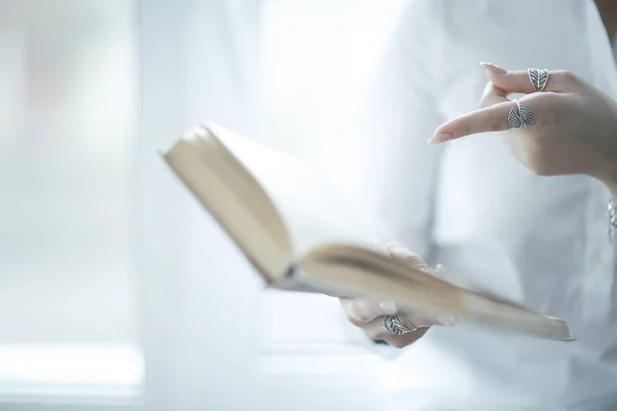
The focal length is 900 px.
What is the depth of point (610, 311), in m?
0.777
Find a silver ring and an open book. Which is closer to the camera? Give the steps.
Silver ring: pixel (396, 326), depth ≈ 64.9 cm
Open book: pixel (322, 234), depth ≈ 45.6 cm
Comparison: 45.6 < 64.9
Closer to the camera: open book
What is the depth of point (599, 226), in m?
0.788
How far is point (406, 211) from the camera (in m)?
0.817
